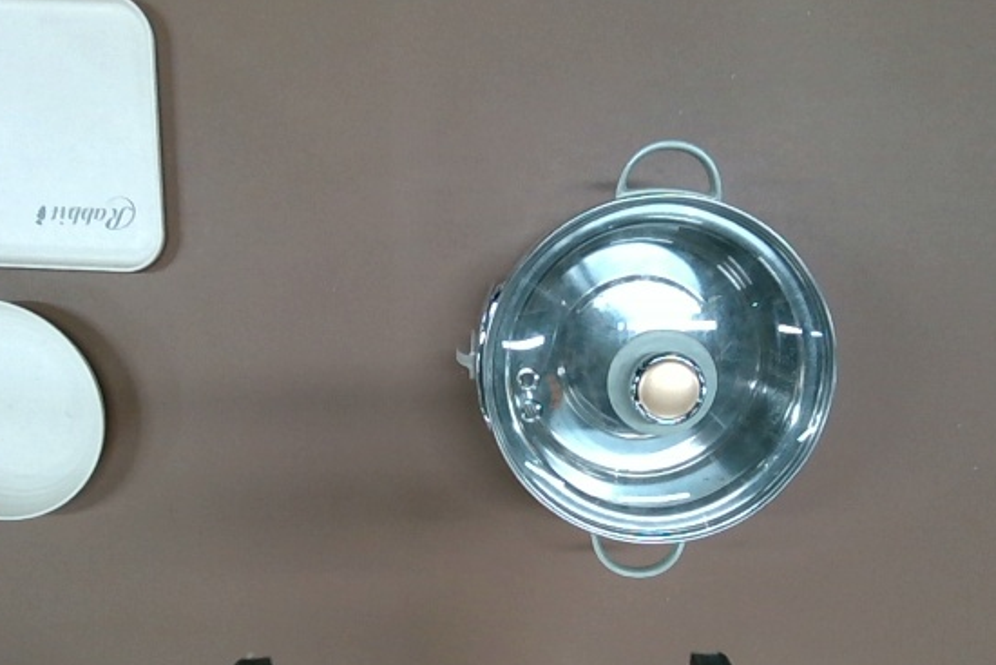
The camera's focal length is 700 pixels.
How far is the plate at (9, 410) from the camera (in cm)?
63.6
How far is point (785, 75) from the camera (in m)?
0.563
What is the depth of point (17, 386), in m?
0.628
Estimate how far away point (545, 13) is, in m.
0.561
